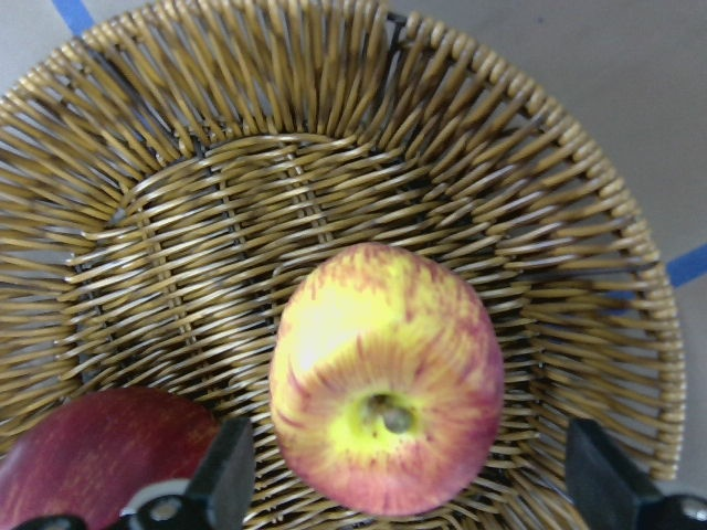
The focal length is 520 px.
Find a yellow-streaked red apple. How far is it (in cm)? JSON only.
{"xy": [387, 375], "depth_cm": 14.1}
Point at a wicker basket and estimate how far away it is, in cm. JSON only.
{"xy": [330, 187], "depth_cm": 19.1}
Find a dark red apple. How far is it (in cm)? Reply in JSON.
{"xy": [101, 453], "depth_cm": 15.8}
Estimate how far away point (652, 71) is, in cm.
17.3
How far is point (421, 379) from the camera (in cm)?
14.2
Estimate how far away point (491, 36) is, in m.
0.176
